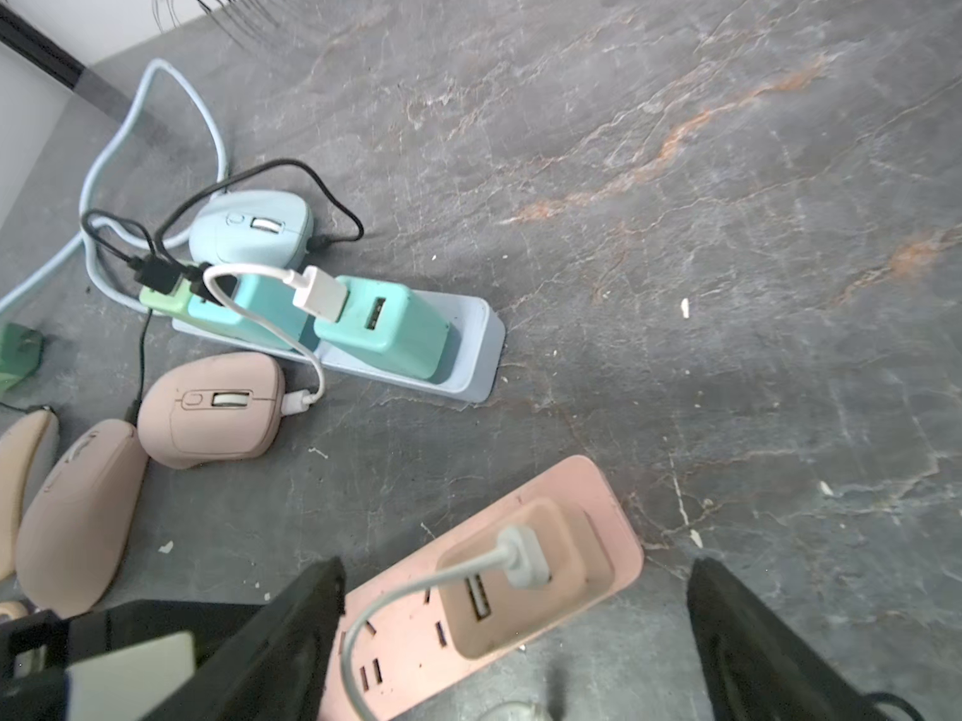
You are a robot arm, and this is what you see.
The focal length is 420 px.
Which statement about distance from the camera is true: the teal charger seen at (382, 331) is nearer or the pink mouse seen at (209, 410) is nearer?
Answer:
the teal charger is nearer
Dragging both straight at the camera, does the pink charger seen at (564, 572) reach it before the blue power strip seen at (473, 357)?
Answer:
yes
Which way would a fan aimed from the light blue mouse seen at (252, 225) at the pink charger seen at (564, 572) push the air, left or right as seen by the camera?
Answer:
right
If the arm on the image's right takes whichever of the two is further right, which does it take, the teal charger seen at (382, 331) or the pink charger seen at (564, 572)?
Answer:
the pink charger
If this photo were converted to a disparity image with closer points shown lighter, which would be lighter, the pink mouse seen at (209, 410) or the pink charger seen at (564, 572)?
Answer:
the pink charger
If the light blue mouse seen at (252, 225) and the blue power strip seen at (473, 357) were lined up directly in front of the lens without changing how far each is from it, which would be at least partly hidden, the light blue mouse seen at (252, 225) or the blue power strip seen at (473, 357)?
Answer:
the light blue mouse
